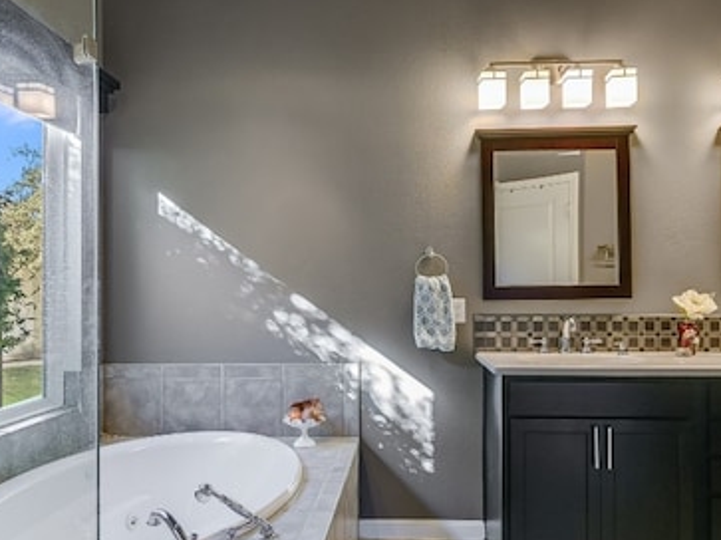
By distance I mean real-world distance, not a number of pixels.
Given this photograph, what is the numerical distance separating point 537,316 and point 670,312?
0.63m

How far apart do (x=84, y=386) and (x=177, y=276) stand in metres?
1.28

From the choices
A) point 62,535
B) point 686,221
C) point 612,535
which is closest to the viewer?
point 62,535

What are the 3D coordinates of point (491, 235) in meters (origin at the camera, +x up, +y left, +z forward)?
(0.16, -0.64, 2.91)

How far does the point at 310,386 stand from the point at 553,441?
1.17 metres

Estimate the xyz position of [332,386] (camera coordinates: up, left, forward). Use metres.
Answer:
(-0.57, 0.13, 2.97)

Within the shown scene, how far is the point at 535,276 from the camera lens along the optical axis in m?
2.90

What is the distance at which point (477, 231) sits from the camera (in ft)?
9.68

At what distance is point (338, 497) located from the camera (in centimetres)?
215

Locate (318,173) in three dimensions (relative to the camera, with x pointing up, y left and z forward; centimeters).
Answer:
(47, 20, 301)

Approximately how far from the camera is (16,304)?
1606 mm

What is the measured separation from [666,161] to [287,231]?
6.10 ft

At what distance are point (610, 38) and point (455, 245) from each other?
4.08 feet

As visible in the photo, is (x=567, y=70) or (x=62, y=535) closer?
(x=62, y=535)

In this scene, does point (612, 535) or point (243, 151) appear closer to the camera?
point (612, 535)

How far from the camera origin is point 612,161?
9.48ft

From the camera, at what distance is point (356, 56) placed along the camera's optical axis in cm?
301

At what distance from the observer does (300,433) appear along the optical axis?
2.93 m

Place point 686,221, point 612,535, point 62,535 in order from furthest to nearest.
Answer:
1. point 686,221
2. point 612,535
3. point 62,535

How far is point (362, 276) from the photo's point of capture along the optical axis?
2986 mm

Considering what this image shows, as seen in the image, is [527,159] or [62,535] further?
[527,159]

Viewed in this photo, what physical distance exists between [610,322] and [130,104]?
8.45 feet

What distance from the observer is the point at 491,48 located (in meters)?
2.97
